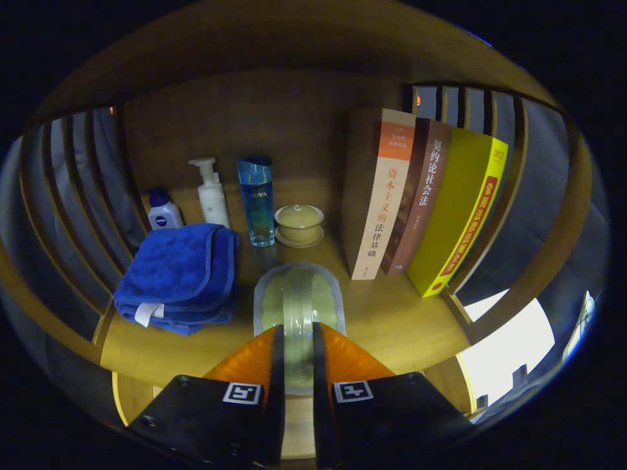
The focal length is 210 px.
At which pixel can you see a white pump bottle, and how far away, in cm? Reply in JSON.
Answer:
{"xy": [211, 193], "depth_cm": 31.7}

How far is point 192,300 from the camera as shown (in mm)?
211

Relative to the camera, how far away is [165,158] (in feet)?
0.94

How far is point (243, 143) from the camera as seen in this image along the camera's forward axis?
31.1cm

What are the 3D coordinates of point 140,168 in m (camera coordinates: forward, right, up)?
(0.279, -0.316, 0.150)

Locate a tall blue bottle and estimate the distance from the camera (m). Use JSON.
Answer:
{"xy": [257, 198], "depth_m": 0.319}

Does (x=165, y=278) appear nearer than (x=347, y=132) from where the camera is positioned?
Yes

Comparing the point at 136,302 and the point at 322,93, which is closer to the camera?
the point at 136,302

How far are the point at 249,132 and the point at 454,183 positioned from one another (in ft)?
1.02

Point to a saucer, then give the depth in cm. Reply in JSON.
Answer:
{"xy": [300, 243], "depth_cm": 37.1}

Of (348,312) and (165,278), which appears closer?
(165,278)

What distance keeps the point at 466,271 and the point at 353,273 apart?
0.570ft

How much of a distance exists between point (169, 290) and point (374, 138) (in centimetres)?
31.5

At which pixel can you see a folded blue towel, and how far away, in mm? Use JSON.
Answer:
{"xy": [176, 278], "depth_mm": 216}

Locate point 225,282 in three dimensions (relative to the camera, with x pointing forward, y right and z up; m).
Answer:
(0.237, -0.106, -0.065)

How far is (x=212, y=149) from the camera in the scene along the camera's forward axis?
30.3 centimetres

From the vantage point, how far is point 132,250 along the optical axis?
0.29m

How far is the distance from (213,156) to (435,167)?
33.5 cm

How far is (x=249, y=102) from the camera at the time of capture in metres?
0.27

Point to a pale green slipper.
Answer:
(297, 296)

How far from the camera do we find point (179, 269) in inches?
8.67

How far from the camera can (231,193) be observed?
1.183ft

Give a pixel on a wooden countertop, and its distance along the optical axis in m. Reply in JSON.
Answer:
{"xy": [388, 320], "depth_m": 0.256}
